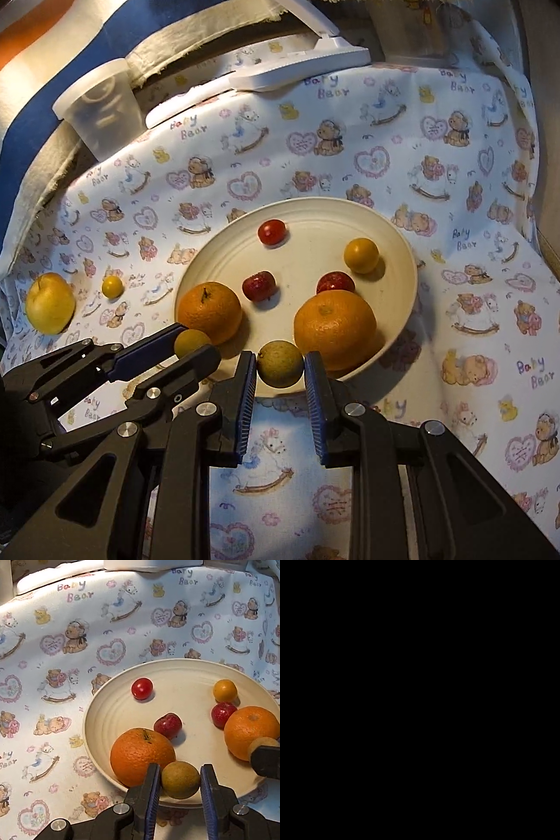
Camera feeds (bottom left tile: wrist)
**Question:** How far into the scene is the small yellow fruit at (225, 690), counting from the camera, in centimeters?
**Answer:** approx. 20.9 centimeters

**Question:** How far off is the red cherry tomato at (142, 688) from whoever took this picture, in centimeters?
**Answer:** approx. 23.3 centimeters

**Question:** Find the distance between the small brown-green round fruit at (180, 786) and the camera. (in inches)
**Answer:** approx. 4.1 inches

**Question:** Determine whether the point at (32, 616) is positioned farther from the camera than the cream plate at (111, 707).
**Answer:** no

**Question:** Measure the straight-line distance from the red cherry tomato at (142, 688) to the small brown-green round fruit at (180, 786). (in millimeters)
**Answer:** approx. 143 millimeters

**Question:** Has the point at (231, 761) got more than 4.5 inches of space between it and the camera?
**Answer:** yes

